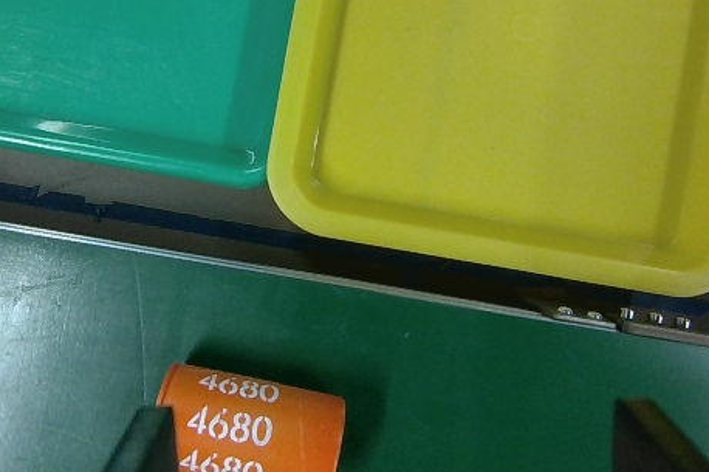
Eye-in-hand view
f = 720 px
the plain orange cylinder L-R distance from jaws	Left 1.9 in.
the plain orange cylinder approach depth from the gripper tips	5.7 in.
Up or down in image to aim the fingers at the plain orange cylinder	Down.
